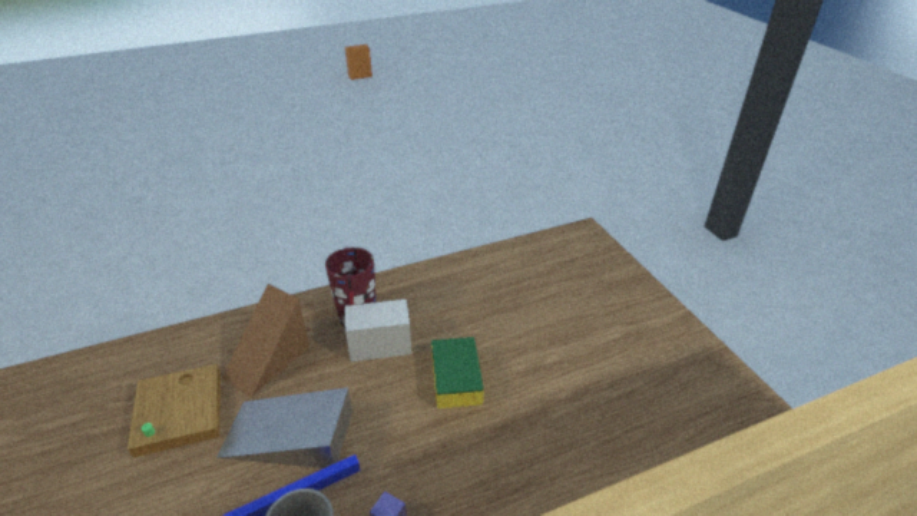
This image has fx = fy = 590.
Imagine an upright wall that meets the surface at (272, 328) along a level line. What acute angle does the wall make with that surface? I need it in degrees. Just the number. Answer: 49
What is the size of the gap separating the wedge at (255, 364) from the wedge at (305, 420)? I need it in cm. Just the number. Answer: 0.8
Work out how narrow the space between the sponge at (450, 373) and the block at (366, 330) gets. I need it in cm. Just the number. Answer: 3.1
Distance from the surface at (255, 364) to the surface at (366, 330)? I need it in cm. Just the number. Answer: 16.3
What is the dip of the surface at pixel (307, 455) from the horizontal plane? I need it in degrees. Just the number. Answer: 88
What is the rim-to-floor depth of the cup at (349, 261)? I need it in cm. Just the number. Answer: 11.1
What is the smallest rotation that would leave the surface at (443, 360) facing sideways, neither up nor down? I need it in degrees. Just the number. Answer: 90
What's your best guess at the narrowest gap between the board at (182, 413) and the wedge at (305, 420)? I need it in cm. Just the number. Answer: 0.8
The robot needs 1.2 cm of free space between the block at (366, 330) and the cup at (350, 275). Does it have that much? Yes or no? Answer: no
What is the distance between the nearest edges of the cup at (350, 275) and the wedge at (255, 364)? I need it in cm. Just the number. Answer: 5.5
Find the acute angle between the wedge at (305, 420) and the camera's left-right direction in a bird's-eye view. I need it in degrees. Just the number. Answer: 6
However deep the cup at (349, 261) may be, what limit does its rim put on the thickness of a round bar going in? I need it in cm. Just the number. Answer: 6.6
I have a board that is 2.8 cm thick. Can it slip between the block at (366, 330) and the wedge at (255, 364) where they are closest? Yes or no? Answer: yes
